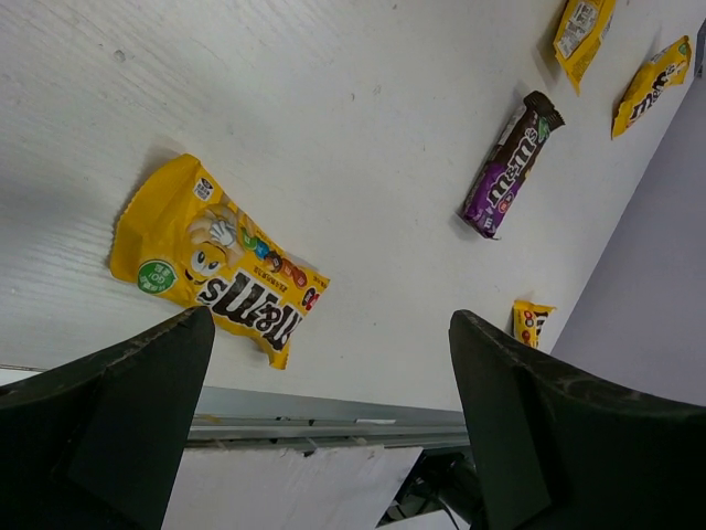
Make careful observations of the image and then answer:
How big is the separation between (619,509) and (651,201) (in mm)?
893

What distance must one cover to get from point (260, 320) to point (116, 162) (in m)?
0.102

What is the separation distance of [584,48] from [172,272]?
0.384m

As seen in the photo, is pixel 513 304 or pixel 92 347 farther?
pixel 513 304

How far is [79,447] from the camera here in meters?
0.078

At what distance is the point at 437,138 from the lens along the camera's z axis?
31.5 centimetres

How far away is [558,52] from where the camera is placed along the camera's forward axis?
0.358 m

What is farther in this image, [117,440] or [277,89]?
[277,89]

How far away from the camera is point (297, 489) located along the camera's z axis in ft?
1.164

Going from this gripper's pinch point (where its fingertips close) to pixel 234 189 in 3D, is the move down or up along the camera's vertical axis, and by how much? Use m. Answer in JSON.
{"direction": "up", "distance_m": 0.057}

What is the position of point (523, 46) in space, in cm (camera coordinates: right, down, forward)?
(14.4, -17.9, 34.6)

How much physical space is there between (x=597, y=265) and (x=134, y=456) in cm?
87.5

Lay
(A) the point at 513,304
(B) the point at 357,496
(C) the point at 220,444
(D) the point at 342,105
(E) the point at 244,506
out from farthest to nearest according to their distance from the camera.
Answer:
(A) the point at 513,304
(B) the point at 357,496
(E) the point at 244,506
(C) the point at 220,444
(D) the point at 342,105

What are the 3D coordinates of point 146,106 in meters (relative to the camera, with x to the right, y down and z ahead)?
(-0.081, -0.067, 0.176)

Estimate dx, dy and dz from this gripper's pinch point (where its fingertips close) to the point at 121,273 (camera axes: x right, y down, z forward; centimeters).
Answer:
(-9.3, -1.5, 4.0)

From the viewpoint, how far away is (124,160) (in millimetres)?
178

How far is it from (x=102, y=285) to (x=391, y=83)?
19.5cm

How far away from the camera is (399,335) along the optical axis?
0.382 m

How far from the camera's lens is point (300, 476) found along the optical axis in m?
0.351

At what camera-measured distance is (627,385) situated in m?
0.726

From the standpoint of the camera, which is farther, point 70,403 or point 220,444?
point 220,444

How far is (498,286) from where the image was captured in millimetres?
488

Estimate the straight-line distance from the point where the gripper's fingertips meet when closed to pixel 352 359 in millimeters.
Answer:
204

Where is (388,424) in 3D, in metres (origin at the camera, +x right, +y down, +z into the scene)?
(0.045, 0.158, 0.441)

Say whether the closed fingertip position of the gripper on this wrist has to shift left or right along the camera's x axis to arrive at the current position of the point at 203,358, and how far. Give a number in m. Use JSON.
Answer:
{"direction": "left", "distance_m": 0.041}

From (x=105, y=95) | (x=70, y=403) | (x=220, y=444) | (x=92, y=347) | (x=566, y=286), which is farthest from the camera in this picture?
(x=566, y=286)

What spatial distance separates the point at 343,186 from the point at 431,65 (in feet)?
0.332
